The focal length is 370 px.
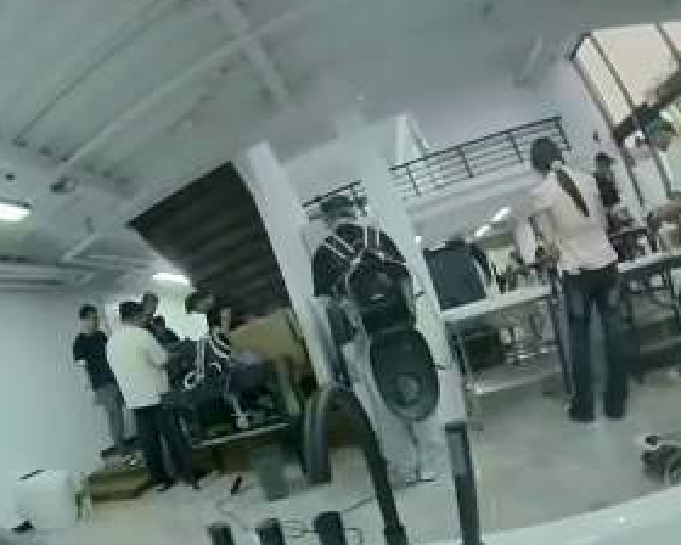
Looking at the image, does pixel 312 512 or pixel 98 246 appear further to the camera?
pixel 98 246

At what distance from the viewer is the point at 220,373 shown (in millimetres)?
2453

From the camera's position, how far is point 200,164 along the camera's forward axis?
10.125ft

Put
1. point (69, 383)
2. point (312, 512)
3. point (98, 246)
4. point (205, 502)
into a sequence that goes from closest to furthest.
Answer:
point (312, 512) < point (205, 502) < point (69, 383) < point (98, 246)

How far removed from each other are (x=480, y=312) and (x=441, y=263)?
673mm

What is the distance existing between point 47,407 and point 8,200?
2.230 m

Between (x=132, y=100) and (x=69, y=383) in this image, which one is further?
(x=69, y=383)

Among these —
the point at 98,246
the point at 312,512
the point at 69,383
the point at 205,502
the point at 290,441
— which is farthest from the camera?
the point at 98,246

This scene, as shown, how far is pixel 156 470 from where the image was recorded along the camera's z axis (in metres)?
2.559

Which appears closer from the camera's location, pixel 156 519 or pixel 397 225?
pixel 156 519

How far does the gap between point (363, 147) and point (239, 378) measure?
2007mm

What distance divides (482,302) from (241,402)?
6.369 ft

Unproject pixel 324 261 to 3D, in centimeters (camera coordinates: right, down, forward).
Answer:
(-8.3, -5.9, 207.7)

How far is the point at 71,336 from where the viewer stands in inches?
138.08

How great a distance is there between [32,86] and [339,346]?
306.1 cm

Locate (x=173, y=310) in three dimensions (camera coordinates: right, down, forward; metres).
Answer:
(-2.251, 0.433, 4.769)

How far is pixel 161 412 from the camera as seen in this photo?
2.605 m

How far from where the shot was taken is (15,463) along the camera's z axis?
2.128 meters

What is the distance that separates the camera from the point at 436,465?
1936mm

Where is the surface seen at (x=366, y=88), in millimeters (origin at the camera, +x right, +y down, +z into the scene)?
(264, -1482, 3179)

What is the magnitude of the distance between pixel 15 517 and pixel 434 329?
3.903 meters

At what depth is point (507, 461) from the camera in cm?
190.5

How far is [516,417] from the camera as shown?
2516 millimetres
